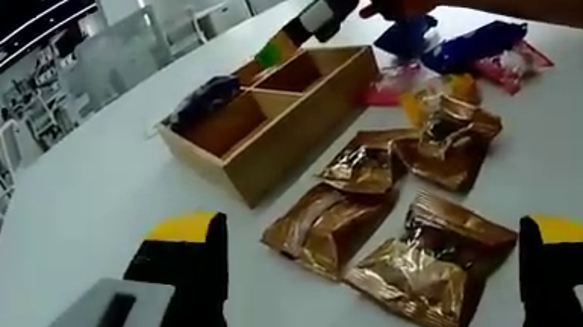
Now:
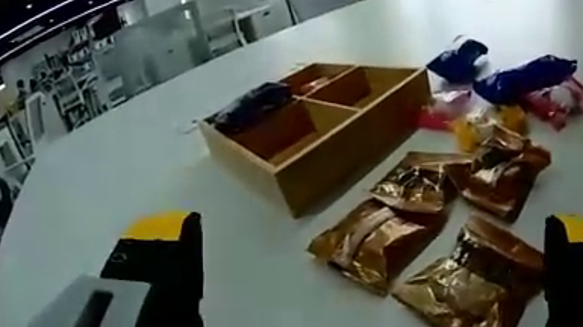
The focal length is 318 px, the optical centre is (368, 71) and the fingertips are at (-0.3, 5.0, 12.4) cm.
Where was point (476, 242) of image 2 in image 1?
[427, 220]
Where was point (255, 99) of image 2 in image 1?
[204, 95]
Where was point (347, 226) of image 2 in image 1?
[297, 213]
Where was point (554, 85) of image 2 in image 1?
[505, 50]
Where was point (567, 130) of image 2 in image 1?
[521, 94]
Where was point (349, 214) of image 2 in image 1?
[299, 201]
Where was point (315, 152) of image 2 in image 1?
[261, 141]
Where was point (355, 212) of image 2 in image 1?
[305, 198]
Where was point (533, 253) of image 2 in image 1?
[489, 227]
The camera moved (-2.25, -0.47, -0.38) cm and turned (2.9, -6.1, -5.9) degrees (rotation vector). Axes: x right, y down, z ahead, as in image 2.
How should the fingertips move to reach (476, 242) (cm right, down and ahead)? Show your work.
Match in image 1: (427, 220)
Lens distortion: too large to triangulate
Depth by eye ≈ 15.4 cm
Right of the camera ≈ 6.1 cm
Down from the camera ≈ 9.7 cm
From the fingertips = (right, down, depth) - fingertips = (6.1, 9.7, 15.4) - (-0.3, 5.0, 12.4) = (6.4, 4.7, 3.0) cm
If I closed now, would that point be between the fingertips? no
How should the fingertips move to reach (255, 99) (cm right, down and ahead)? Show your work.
Match in image 1: (204, 95)
Lens distortion: too large to triangulate
Depth by eye ≈ 32.0 cm
Right of the camera ≈ -12.0 cm
Down from the camera ≈ 2.9 cm
From the fingertips = (right, down, depth) - fingertips = (-12.0, 2.9, 32.0) - (-0.3, 5.0, 12.4) = (-11.7, -2.1, 19.6) cm
If I closed now, would that point be between the fingertips? no
